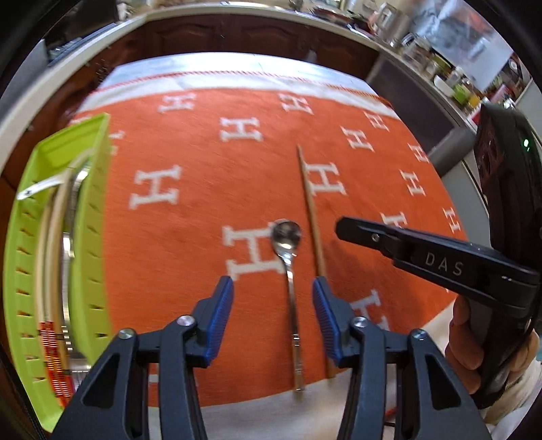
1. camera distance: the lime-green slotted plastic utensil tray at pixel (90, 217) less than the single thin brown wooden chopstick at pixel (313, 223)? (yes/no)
yes
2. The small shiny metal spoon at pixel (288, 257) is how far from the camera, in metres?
about 0.169 metres
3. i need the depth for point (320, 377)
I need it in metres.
about 0.134 metres
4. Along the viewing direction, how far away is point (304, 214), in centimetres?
about 19.4 centimetres
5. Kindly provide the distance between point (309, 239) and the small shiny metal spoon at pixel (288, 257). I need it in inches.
about 1.1 inches
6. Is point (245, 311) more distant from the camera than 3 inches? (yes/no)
yes
